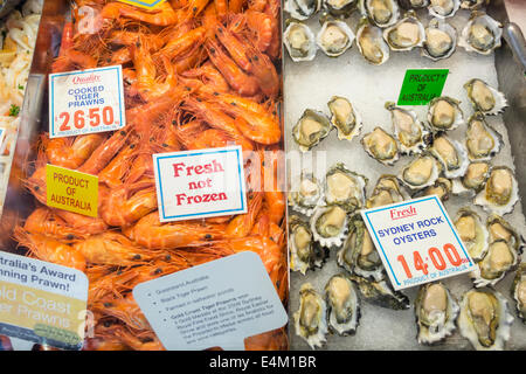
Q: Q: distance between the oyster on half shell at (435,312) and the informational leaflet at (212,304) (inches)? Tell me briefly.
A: About 11.2 in, straight-line.
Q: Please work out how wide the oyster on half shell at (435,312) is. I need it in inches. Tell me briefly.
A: Something like 2.0 in.
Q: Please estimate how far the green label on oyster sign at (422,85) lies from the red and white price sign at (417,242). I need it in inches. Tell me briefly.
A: Around 9.4 in.
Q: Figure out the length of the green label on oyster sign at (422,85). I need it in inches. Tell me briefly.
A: It's about 3.3 in long.
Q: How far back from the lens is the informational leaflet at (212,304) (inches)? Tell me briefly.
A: Somewhere near 26.2 in.
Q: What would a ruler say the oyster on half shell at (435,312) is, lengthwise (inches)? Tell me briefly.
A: Roughly 3.0 in at its longest.
